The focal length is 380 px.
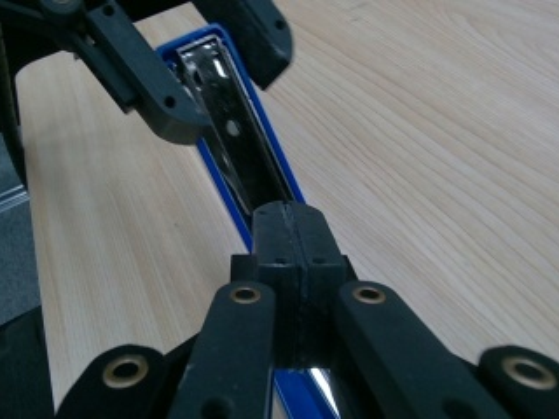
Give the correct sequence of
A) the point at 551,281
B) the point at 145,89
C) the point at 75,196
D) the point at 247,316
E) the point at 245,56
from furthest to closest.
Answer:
the point at 75,196 > the point at 551,281 > the point at 245,56 > the point at 145,89 > the point at 247,316

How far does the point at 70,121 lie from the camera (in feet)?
0.97

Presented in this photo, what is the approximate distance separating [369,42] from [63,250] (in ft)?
0.90

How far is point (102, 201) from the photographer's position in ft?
0.76

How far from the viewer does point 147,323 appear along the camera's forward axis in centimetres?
17.6

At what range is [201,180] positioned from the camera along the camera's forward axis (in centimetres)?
23.4

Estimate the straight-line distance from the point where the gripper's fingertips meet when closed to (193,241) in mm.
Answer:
104

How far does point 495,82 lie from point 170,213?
0.23 metres

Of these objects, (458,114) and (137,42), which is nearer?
(137,42)

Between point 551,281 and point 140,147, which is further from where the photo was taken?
point 140,147

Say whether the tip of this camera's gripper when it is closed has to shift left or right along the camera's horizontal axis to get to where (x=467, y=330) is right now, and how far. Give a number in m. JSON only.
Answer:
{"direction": "right", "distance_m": 0.075}

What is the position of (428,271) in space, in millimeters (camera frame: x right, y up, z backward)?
(68, -28, -178)

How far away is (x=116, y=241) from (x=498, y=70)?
10.78 inches

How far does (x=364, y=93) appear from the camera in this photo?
271 mm

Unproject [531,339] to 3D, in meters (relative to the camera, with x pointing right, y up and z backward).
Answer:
(0.098, -0.051, -0.155)

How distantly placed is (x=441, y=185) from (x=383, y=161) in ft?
0.11

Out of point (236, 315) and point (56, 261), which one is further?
point (56, 261)

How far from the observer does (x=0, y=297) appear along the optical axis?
942mm

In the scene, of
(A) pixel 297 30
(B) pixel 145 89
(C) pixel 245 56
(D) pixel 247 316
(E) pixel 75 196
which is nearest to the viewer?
(D) pixel 247 316

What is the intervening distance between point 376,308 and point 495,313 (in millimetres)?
126

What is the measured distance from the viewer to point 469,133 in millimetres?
233

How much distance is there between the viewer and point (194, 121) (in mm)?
93

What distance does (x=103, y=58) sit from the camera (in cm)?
10.4

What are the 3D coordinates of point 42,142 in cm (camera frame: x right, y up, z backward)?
(-18.4, 5.2, -28.1)

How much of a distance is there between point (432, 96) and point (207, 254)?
18.1 centimetres

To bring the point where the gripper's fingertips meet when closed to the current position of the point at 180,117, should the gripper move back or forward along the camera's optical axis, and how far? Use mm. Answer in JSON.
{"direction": "back", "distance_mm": 23}

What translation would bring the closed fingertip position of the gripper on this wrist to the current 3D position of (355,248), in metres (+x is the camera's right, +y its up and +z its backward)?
(0.036, -0.013, -0.078)
